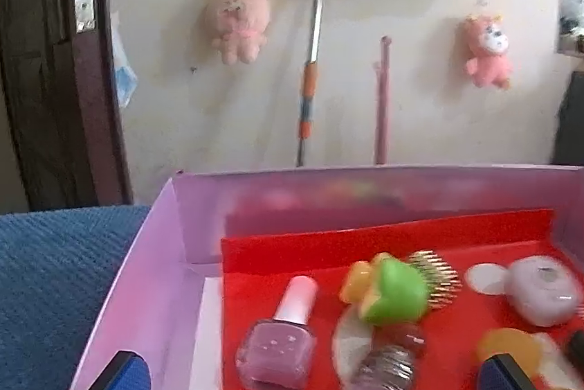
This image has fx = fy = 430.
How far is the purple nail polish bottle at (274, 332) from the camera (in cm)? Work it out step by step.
True size ≈ 3.3 cm
Edges: (251, 327), (314, 342)
Apparent size = √((314 - 251)² + (342 - 327)²) = 65 px
Distance = focal length · true size / apparent size = 430 · 3.3 / 65 = 21.8 cm
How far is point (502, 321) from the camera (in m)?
0.243
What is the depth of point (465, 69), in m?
1.173
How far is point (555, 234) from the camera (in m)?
0.306
